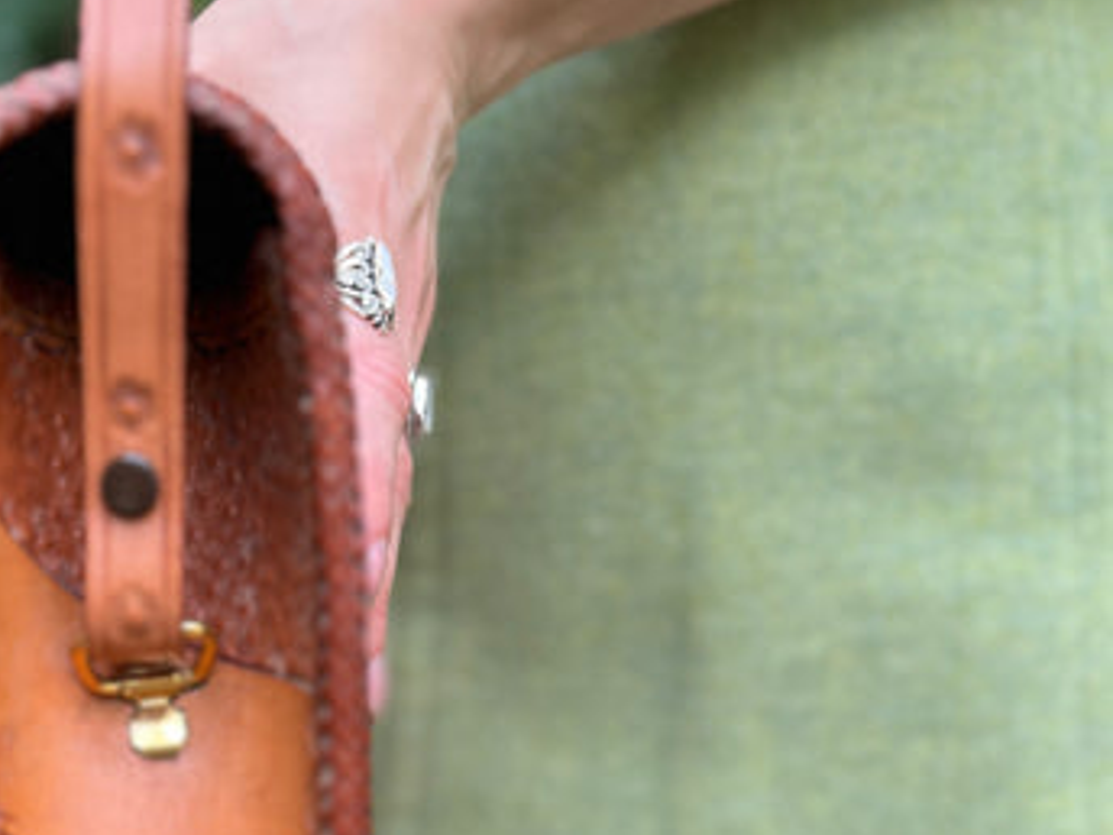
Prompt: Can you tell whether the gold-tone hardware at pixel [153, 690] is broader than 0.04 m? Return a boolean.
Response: false

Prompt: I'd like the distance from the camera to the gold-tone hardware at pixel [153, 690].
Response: Maybe 64.5 cm.

